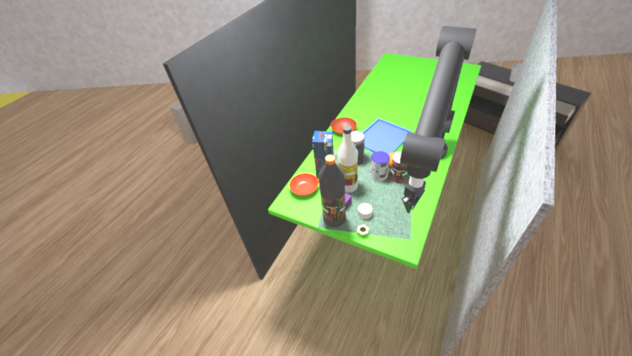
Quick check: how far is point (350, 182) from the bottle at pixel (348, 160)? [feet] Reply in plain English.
Around 0.4ft, point to point.
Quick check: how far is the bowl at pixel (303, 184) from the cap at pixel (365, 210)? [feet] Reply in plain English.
Around 1.0ft, point to point.
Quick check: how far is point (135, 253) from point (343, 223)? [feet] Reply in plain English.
Around 5.3ft, point to point.
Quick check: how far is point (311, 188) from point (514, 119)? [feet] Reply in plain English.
Around 3.2ft, point to point.
